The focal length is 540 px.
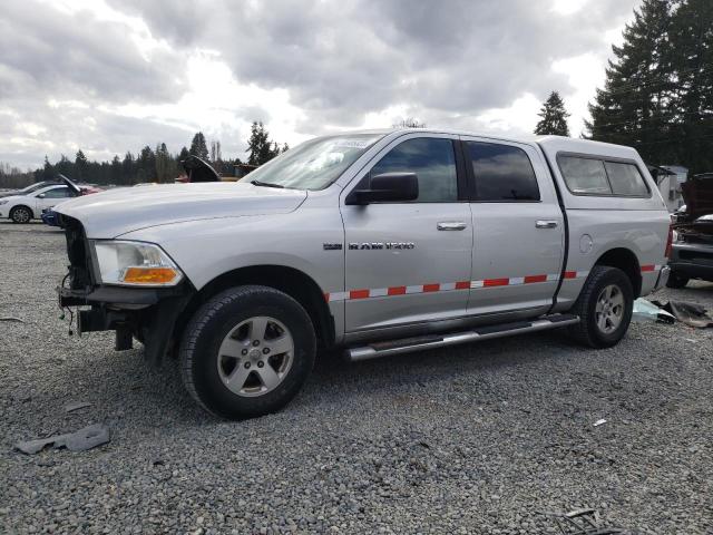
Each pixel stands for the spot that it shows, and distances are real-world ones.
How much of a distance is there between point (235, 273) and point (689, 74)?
41.0 m

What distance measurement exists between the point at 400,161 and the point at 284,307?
4.59 ft

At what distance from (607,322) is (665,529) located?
121 inches

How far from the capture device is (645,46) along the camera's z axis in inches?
1465

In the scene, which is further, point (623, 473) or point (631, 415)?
point (631, 415)

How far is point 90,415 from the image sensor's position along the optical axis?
10.8ft

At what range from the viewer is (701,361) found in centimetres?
485

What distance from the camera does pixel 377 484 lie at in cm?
263

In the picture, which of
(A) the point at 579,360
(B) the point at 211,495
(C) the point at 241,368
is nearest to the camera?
(B) the point at 211,495

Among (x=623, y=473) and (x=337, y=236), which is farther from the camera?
(x=337, y=236)

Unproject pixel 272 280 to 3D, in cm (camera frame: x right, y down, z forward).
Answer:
(-54, 8, 346)

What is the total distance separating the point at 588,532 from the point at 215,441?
6.26 ft

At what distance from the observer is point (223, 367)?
3217 mm

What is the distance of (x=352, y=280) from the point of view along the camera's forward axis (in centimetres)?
353

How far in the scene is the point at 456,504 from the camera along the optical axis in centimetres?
248

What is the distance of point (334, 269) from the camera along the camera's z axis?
345 cm

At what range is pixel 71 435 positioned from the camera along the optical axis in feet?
9.80

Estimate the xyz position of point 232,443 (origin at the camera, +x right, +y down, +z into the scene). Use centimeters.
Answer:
(-69, 97, 297)

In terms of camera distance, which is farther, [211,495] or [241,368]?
[241,368]

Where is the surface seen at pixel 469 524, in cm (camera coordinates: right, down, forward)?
(49, 112, 234)

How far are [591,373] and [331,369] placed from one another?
2113 mm

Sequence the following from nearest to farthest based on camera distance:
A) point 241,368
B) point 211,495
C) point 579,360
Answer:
point 211,495
point 241,368
point 579,360

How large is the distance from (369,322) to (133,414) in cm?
160
